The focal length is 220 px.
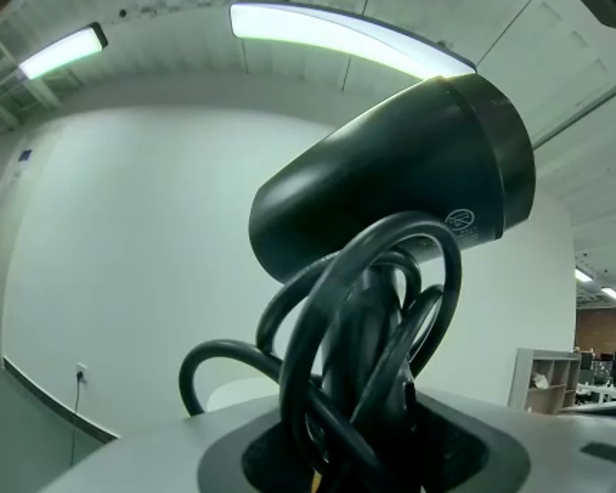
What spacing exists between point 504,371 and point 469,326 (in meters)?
0.503

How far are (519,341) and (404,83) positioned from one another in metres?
2.019

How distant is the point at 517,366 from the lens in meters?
0.881

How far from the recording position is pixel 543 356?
2.654 ft

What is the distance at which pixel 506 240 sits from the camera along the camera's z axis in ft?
3.829

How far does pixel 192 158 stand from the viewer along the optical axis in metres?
1.248

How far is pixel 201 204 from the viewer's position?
1164 mm

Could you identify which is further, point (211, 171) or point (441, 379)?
point (211, 171)

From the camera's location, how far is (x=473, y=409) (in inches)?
2.08

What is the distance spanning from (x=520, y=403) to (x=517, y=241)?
4.003 feet

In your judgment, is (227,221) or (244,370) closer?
(244,370)

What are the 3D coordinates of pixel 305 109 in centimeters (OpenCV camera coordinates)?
(-4.7, -90.1, 137.2)

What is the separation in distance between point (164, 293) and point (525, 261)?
2.359 meters

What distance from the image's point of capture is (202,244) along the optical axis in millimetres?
1102

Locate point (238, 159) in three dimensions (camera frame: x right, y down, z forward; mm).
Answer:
(-402, -491, 1245)

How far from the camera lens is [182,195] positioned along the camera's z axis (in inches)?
46.43

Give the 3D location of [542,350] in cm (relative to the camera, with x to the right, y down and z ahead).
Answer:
(162.6, 69.1, 84.3)

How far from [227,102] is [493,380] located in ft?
8.394

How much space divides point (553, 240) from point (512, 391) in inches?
57.72

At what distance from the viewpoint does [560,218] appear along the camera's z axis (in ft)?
4.207

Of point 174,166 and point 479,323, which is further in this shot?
point 174,166
